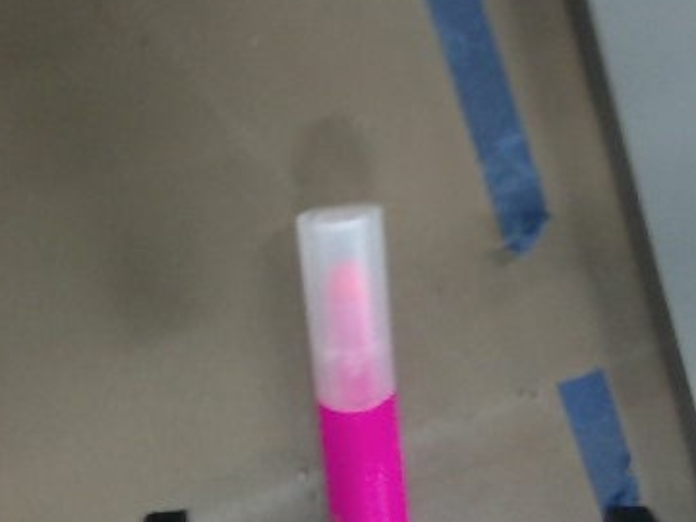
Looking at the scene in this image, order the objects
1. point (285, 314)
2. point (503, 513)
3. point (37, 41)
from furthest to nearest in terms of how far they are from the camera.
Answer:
point (503, 513), point (285, 314), point (37, 41)

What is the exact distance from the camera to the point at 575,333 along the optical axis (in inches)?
7.09

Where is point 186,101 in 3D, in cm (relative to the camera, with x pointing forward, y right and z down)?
(15.8, -2.8, -2.8)

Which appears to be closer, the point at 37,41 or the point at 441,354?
the point at 37,41

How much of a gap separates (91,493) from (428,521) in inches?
2.72

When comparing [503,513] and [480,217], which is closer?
[480,217]

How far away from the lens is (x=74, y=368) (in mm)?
172

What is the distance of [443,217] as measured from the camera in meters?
0.169

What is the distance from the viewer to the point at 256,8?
154mm

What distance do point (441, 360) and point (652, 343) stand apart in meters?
0.042

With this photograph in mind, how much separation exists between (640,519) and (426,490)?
2.43 inches

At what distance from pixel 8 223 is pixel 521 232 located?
9.4 centimetres

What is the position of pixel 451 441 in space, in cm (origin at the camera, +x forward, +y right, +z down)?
(18.7, 2.1, 3.7)

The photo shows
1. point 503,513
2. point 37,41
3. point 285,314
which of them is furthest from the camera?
point 503,513

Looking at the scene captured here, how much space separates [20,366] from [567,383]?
0.350 feet

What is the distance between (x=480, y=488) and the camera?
0.192 metres

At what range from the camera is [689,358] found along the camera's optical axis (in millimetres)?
178

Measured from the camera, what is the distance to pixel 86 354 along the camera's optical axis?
17.1cm

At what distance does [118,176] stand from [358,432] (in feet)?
0.206

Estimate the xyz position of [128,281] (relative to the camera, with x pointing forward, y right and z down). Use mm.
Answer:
(167, -41, 4)

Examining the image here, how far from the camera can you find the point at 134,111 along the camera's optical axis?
157mm

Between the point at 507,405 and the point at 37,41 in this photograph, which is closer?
the point at 37,41

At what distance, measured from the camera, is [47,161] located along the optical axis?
15.8 centimetres
